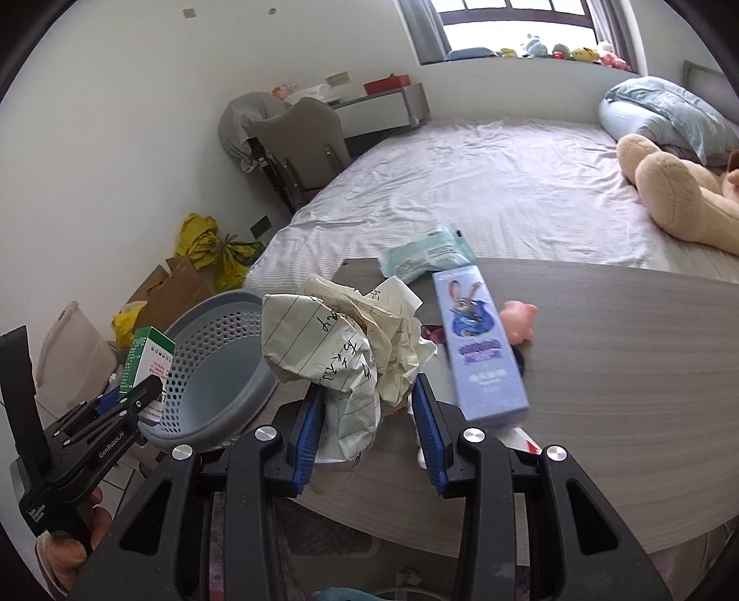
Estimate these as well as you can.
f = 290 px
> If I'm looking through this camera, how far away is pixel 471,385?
167 mm
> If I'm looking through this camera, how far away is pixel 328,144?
1151 mm
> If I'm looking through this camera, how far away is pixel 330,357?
98 mm
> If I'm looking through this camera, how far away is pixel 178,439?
226 mm
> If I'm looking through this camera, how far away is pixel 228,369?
472 mm
